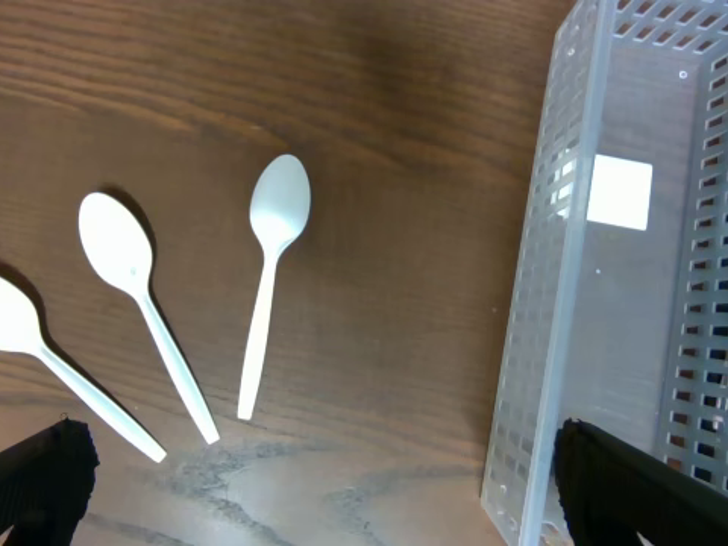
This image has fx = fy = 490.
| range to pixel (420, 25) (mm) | 337 |
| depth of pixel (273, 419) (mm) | 301 |
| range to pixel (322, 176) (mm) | 319 |
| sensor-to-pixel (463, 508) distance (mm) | 309 |
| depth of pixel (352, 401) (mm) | 307 |
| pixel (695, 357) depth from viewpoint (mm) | 311 |
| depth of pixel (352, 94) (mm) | 326 |
